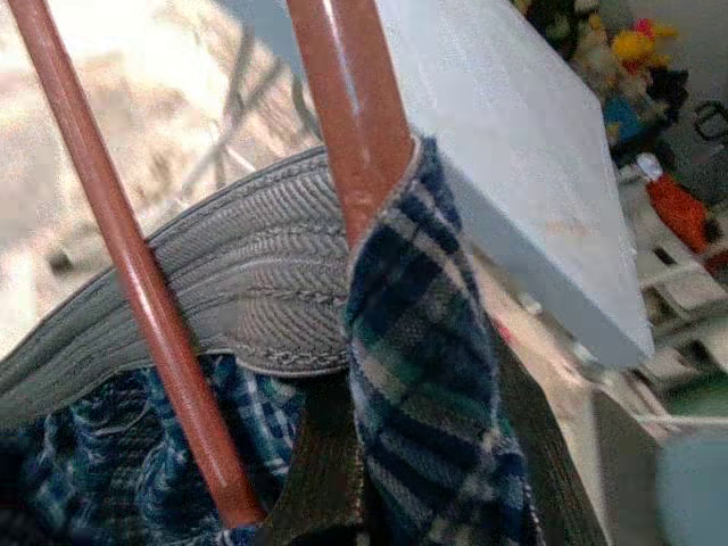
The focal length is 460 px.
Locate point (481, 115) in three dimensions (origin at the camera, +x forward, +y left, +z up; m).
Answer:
(0.477, -0.122, 0.157)

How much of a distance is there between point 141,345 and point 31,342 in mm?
36

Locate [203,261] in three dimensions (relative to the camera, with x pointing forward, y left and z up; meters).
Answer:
(0.093, 0.032, 0.001)

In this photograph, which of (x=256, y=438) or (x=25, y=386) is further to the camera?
(x=25, y=386)

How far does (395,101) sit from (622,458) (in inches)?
42.38

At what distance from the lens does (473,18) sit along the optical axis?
663 millimetres

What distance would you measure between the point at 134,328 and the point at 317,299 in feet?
0.188

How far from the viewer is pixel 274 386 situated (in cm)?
8.3

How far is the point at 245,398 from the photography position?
0.295 ft

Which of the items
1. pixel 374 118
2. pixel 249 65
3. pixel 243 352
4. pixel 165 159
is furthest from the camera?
pixel 165 159

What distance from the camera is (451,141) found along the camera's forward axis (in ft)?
1.301

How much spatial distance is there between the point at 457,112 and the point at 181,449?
407mm

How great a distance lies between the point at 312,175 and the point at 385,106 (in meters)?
0.016

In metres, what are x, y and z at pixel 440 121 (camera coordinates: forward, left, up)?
(0.405, -0.067, 0.128)

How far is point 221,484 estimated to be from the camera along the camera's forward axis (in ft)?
0.293

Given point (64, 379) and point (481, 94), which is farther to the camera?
point (481, 94)

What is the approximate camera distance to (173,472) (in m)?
0.108

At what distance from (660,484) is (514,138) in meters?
0.859

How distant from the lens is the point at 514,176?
1.469ft

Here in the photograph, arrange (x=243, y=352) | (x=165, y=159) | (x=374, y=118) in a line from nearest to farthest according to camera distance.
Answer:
(x=374, y=118)
(x=243, y=352)
(x=165, y=159)

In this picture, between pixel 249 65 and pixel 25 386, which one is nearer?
pixel 25 386

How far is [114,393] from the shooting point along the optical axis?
12.0 centimetres

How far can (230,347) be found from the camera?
0.297ft
